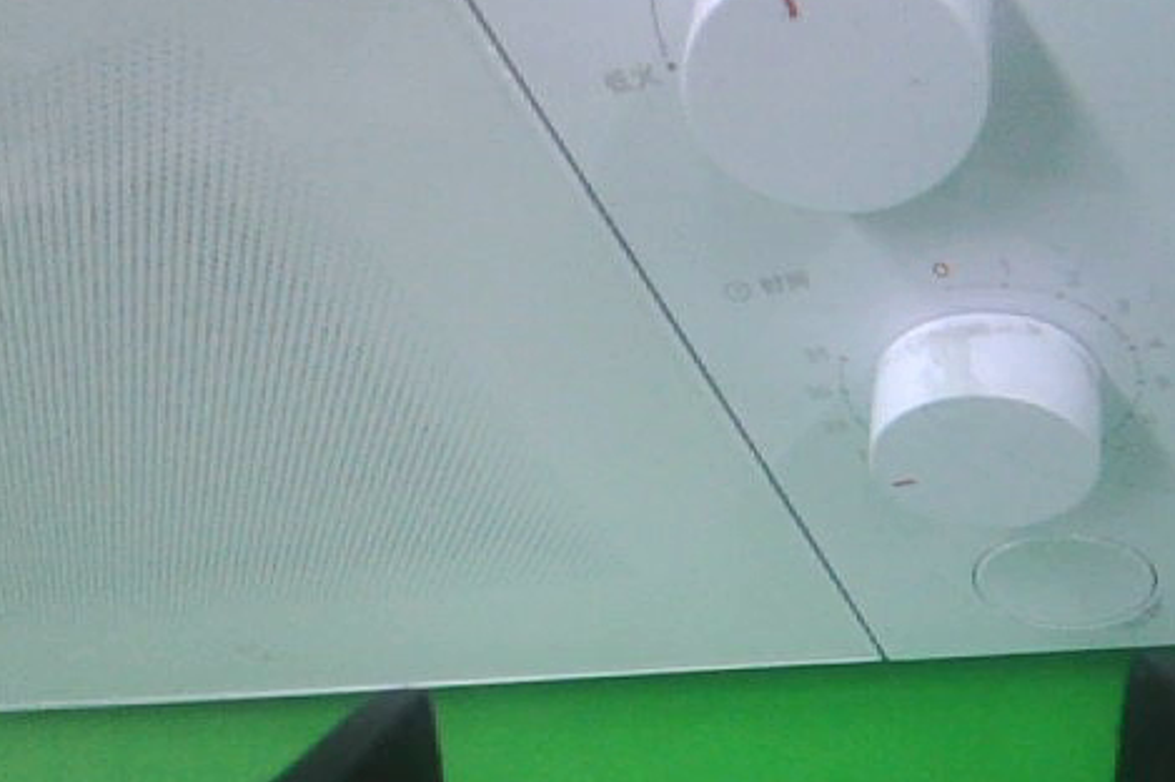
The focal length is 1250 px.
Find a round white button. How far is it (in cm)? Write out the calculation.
Location: (835, 56)
Edge pixels: (685, 46), (988, 46)
Apparent span = 988 - 685 = 303 px
Real span ≈ 3.4 cm
Depth = focal length · real span / apparent span = 1250 · 3.4 / 303 = 14.0 cm
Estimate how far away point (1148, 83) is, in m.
0.156
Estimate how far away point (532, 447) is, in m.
0.236
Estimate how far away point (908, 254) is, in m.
0.185
